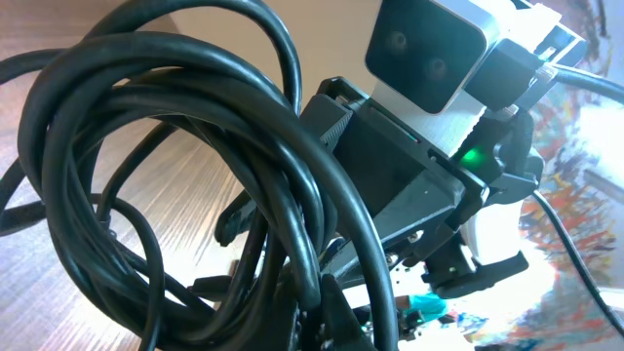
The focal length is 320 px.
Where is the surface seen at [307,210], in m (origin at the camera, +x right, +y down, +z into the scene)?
(-0.001, 0.009, 0.086)

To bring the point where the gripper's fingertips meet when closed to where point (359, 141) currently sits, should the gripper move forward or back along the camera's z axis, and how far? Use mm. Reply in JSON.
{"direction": "forward", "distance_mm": 59}

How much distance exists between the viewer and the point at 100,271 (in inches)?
4.10

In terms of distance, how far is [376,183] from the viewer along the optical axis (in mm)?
156

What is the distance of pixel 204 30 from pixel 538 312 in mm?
3128

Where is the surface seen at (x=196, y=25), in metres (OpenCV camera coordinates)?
(-0.297, -0.383, 0.801)

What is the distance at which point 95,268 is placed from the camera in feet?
0.34

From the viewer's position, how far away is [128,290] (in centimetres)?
10.8

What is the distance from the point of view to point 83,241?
100mm

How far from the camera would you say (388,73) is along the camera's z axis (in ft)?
0.44

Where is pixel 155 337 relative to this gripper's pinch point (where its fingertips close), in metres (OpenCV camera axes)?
(-0.052, 0.021, 0.010)

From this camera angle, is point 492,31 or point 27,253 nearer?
point 492,31

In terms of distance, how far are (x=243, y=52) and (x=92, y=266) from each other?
2.681 feet

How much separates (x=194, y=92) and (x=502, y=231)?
0.39m

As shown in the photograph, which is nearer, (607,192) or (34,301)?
(34,301)

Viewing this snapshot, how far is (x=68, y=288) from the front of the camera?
33.6 cm

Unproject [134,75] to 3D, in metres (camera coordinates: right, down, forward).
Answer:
(-0.044, -0.025, 0.077)

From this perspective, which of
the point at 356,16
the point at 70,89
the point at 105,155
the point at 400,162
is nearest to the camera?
the point at 70,89

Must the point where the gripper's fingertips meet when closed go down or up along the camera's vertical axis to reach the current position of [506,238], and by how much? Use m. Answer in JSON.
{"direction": "down", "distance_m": 0.041}

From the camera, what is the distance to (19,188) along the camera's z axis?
325mm

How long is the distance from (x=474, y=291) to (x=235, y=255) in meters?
0.45

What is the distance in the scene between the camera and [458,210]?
6.09 inches

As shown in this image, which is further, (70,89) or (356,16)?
(356,16)

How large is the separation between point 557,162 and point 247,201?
280.6cm

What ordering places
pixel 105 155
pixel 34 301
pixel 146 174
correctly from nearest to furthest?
pixel 34 301
pixel 105 155
pixel 146 174

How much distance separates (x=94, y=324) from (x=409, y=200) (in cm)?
38.8

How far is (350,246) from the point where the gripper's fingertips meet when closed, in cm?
2.5
